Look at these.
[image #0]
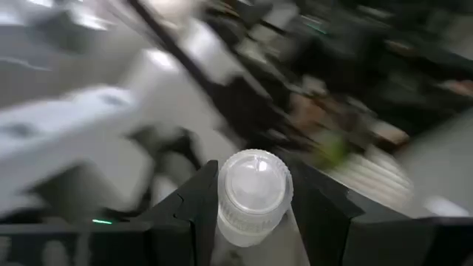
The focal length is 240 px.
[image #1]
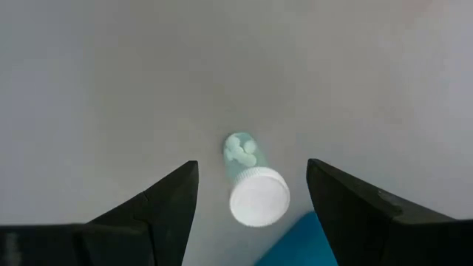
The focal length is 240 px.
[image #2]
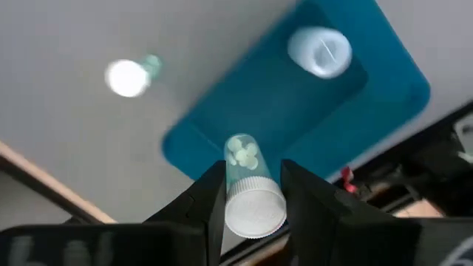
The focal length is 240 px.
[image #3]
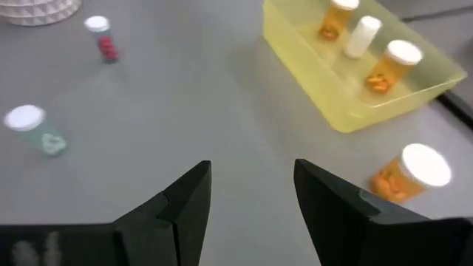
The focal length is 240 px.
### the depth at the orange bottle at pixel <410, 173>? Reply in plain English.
Relative to the camera, the orange bottle at pixel <410, 173> sits at a depth of 22.3 cm.

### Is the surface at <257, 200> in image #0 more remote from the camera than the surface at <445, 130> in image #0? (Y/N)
N

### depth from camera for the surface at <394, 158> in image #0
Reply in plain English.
The depth of the surface at <394, 158> in image #0 is 54.6 cm.

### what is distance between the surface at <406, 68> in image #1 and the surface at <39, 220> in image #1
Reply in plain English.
In the real scene, the surface at <406, 68> in image #1 and the surface at <39, 220> in image #1 are separated by 27.0 cm, point to point.

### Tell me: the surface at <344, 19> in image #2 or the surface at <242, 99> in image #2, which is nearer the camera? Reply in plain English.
Comparing the surface at <344, 19> in image #2 and the surface at <242, 99> in image #2, the smaller distance from the camera belongs to the surface at <344, 19> in image #2.

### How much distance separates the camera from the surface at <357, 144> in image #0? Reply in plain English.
Looking through the camera, the surface at <357, 144> in image #0 is about 45.3 cm away.

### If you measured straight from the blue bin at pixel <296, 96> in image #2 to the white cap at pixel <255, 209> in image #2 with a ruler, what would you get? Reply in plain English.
Taking depth into account, the blue bin at pixel <296, 96> in image #2 and the white cap at pixel <255, 209> in image #2 are 17.3 cm apart.

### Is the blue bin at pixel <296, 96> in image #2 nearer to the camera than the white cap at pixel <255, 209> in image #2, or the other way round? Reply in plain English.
Checking the white cap at pixel <255, 209> in image #2 against the blue bin at pixel <296, 96> in image #2, the one with less depth is the white cap.

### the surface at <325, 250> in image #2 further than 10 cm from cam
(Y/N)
N

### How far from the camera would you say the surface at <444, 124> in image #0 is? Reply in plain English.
In camera coordinates, the surface at <444, 124> in image #0 has a depth of 51.0 cm.

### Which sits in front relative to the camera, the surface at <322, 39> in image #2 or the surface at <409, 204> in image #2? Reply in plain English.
For the surface at <322, 39> in image #2 versus the surface at <409, 204> in image #2, closer to the camera is the surface at <322, 39> in image #2.

